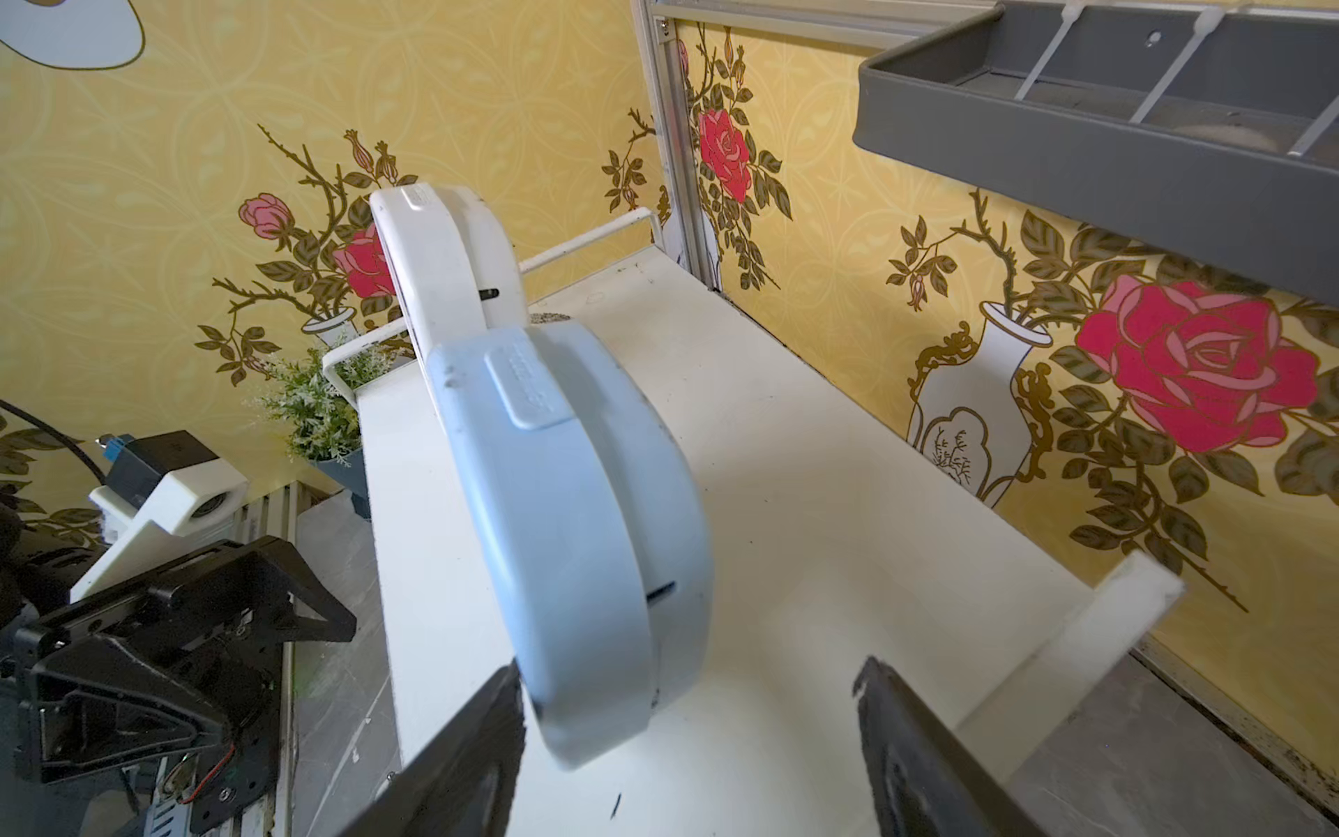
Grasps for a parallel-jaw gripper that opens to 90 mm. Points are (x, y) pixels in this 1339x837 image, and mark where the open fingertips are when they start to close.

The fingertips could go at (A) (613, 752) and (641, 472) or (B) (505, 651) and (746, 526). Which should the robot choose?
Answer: B

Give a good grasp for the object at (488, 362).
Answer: [[468, 574], [723, 451]]

